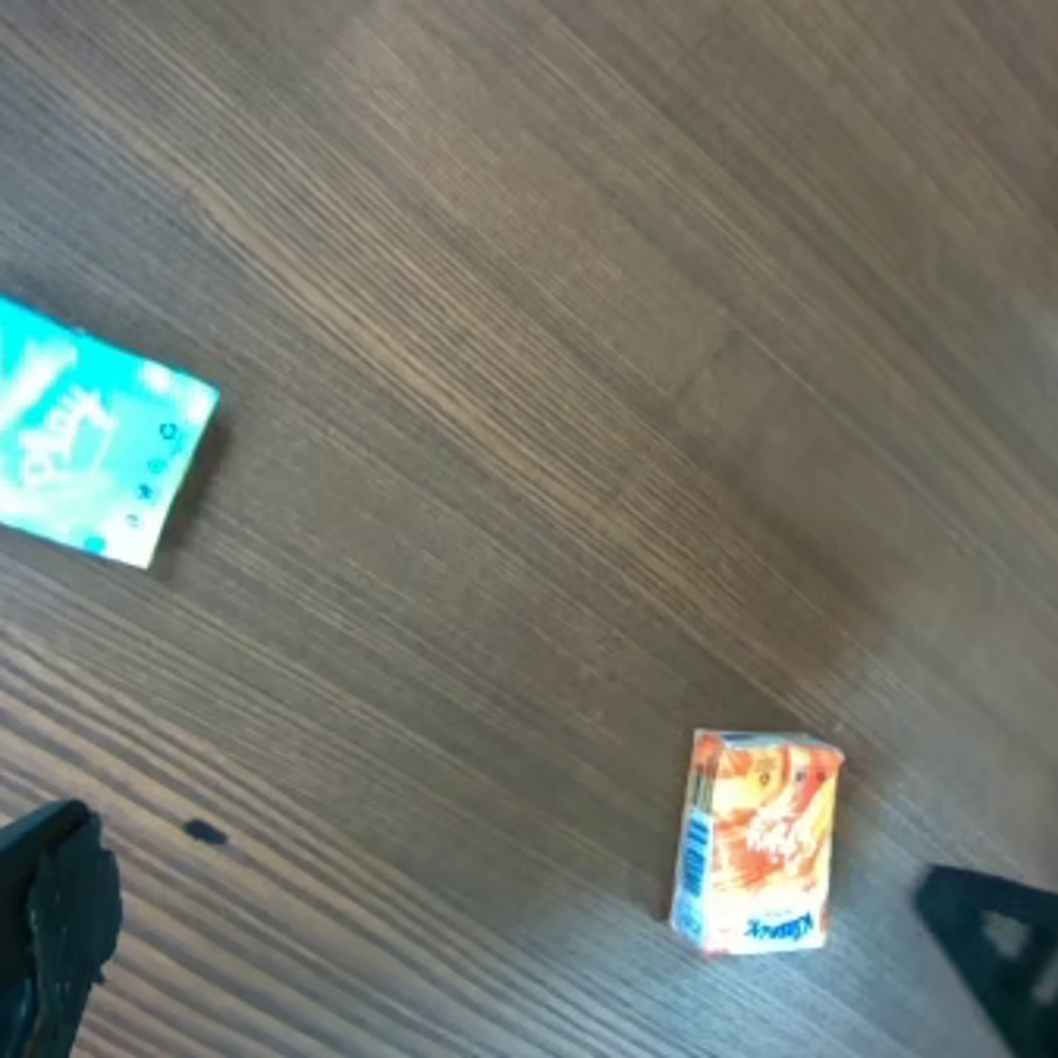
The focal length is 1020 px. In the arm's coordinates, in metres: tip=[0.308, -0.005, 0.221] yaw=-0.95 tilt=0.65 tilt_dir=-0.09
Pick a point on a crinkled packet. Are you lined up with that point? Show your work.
Crinkled packet: at (26, 428)
Going straight down, the gripper lands at: (268, 621)
Offset right in the picture ≈ -0.063 m
Offset up in the picture ≈ 0.053 m
Picture right, in the arm's axes = (cos(yaw), sin(yaw)) = (cos(-0.95), sin(-0.95)) = (0.582, -0.813)
Picture up, in the arm's axes = (-sin(yaw), cos(yaw)) = (0.813, 0.582)
Move = offset right * picture right + offset up * picture up = -0.063 * (0.582, -0.813) + 0.053 * (0.813, 0.582) = (0.006, 0.082) m
Goal = tip + move = (0.308, -0.005) + (0.006, 0.082) = (0.314, 0.077) m
Length of the move = sqrt(0.006^2 + 0.082^2) = 0.082 m
Lined up (within 0.02 m)? 0.082 >= 0.02, so no
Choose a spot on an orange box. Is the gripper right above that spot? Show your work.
Orange box: at (751, 899)
Going straight down, the gripper lands at: (268, 621)
Offset right in the picture ≈ 0.158 m
Offset up in the picture ≈ -0.099 m
Picture right, in the arm's axes = (cos(yaw), sin(yaw)) = (cos(-0.95), sin(-0.95)) = (0.582, -0.813)
Picture up, in the arm's axes = (-sin(yaw), cos(yaw)) = (0.813, 0.582)
Move = offset right * picture right + offset up * picture up = 0.158 * (0.582, -0.813) + (-0.099) * (0.813, 0.582) = (0.011, -0.186) m
Goal = tip + move = (0.308, -0.005) + (0.011, -0.186) = (0.319, -0.191) m
Length of the move = sqrt(0.011^2 + (-0.186)^2) = 0.186 m
Lined up (within 0.02 m)? 0.186 >= 0.02, so no
